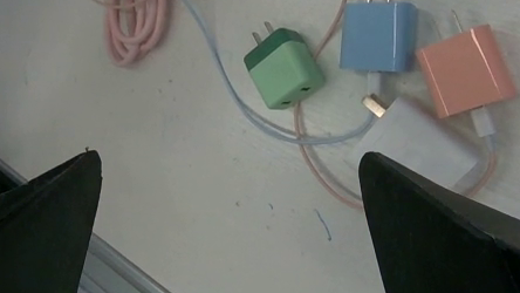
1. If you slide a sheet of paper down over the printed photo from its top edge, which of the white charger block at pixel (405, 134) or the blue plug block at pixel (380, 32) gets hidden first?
The blue plug block.
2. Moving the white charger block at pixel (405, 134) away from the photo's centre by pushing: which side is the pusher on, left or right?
Left.
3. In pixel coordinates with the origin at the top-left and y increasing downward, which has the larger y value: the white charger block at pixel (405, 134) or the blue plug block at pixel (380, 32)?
The white charger block.
